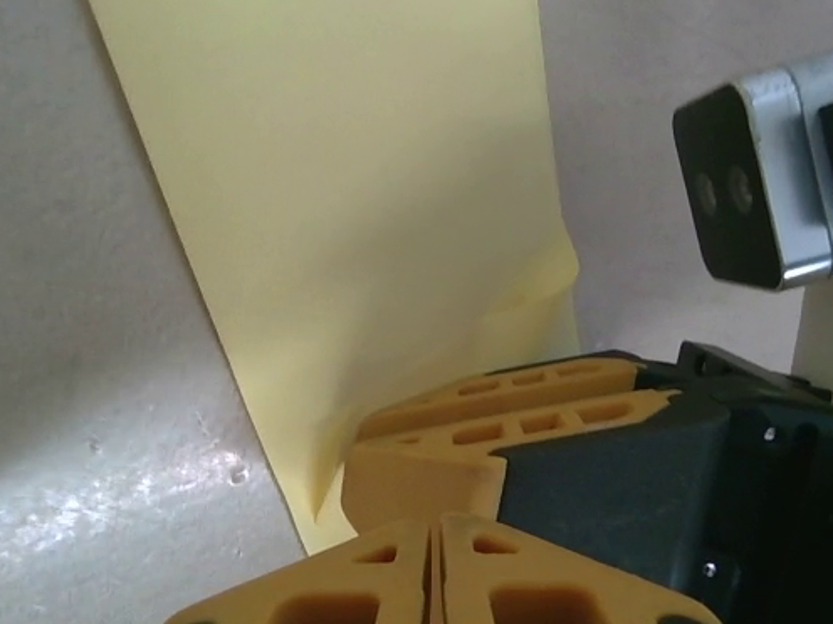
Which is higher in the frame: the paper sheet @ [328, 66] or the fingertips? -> In the frame, the paper sheet @ [328, 66] appears higher than the fingertips.
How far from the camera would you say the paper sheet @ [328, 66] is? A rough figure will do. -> Somewhere near 12 centimeters.
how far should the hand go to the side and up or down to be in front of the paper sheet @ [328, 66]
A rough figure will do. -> Shift 2 centimeters to the left and 6 centimeters up.
